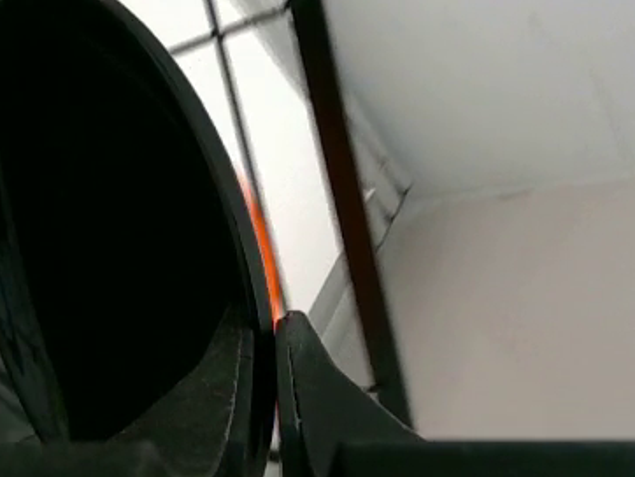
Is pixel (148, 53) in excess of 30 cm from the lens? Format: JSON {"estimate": false}
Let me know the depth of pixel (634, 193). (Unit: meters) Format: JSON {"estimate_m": 0.496}
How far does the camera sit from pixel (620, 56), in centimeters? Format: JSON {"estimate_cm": 44.8}
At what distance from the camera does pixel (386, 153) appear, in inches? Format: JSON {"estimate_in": 23.0}
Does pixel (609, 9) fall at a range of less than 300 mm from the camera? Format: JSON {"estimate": false}
